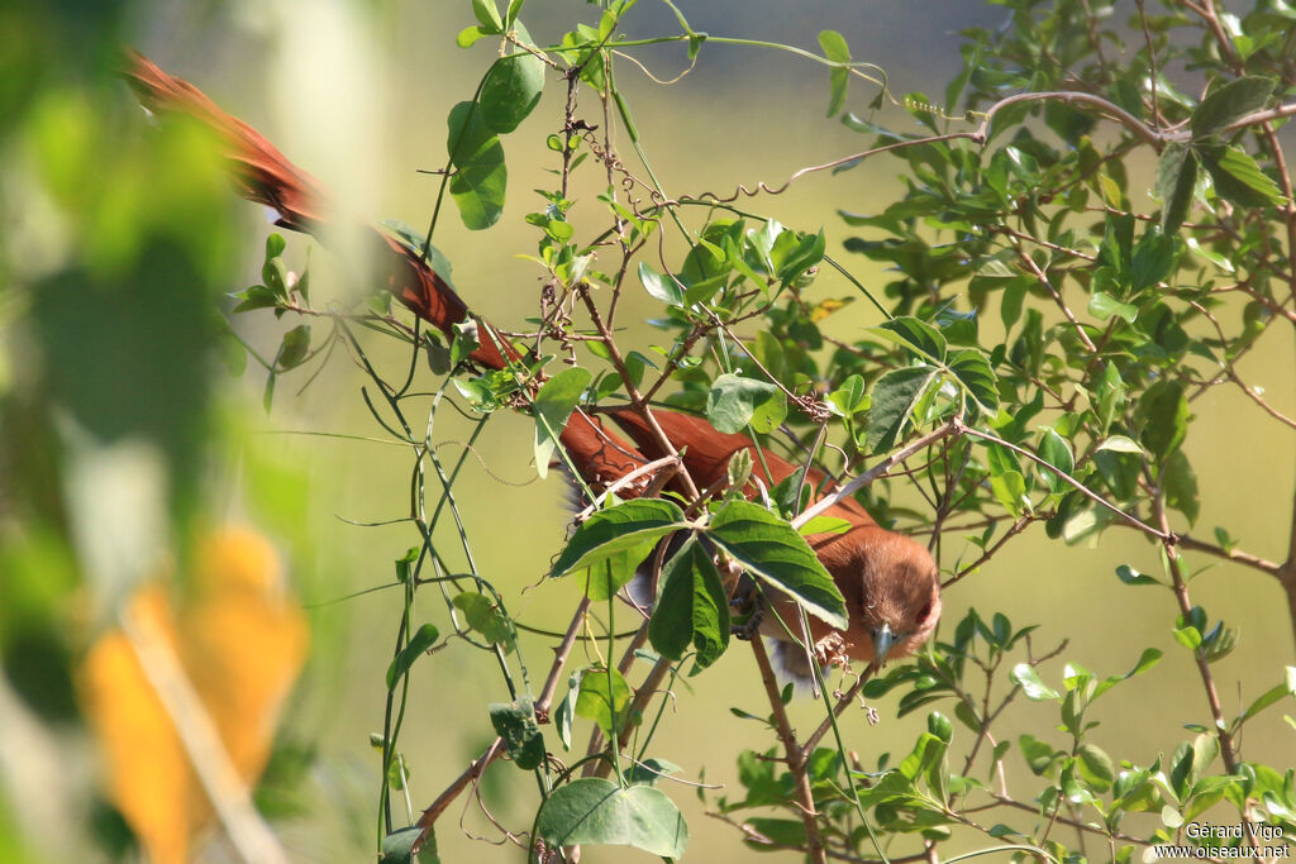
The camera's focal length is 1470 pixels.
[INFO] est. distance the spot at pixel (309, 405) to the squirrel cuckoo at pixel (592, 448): 330 millimeters
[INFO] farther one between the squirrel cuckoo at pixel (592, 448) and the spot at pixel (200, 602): the squirrel cuckoo at pixel (592, 448)
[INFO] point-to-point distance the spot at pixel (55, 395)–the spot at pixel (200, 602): 40 millimeters
